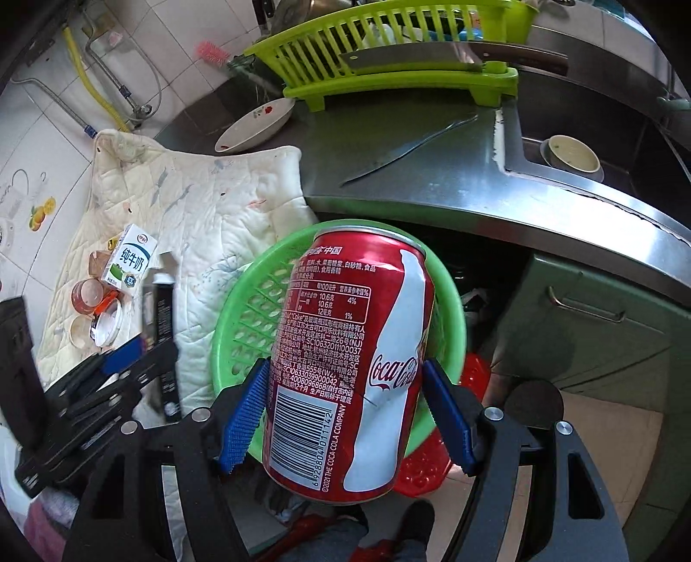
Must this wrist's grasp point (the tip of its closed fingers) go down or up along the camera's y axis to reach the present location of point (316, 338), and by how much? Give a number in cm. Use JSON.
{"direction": "up", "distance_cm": 2.1}

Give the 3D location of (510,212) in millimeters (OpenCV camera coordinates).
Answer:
(151, -74, 200)

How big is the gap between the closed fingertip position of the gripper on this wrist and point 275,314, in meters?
0.25

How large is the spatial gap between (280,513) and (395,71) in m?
1.29

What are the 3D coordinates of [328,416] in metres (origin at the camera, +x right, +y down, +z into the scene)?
(-0.006, 0.042, 0.085)

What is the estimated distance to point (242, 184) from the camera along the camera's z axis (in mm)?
344

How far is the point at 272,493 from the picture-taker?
0.80 metres

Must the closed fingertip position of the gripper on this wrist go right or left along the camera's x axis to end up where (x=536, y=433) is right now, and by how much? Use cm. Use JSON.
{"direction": "right", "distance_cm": 6.3}

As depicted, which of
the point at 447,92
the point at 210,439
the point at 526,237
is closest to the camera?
the point at 210,439

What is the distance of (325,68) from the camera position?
1.013 ft

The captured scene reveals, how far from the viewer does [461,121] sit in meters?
0.28

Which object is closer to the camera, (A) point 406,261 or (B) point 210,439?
(B) point 210,439

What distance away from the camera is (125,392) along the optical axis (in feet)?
0.35

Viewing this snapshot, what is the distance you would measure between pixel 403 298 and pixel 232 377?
10.13 inches

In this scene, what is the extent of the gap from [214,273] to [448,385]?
0.28m

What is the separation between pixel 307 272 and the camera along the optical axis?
100mm

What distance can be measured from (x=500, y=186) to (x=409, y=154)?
11.2 centimetres

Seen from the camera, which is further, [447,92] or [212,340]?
[447,92]

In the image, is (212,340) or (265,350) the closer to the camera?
(212,340)

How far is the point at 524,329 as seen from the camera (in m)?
0.35

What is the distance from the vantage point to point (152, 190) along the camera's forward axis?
1.501ft

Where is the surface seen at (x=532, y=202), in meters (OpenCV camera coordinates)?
(0.179, -0.088, 0.196)

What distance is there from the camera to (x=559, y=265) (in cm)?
20.7

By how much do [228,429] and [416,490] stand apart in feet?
1.39

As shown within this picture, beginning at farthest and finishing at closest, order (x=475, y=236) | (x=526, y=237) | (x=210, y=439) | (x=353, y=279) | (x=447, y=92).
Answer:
(x=447, y=92), (x=475, y=236), (x=526, y=237), (x=353, y=279), (x=210, y=439)

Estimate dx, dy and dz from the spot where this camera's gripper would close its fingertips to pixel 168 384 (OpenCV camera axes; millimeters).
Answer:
(-132, 31, 28)

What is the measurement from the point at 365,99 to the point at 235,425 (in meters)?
0.49
